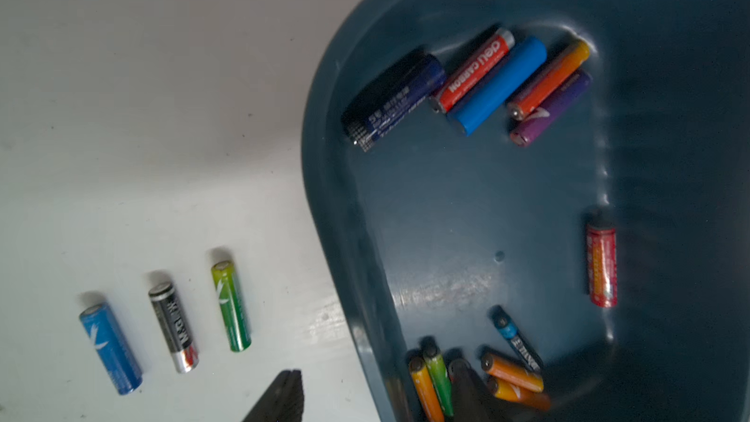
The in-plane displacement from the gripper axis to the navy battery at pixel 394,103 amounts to 0.2in right and 2.5in up.
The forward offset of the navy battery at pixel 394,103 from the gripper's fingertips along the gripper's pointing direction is 3.0in.
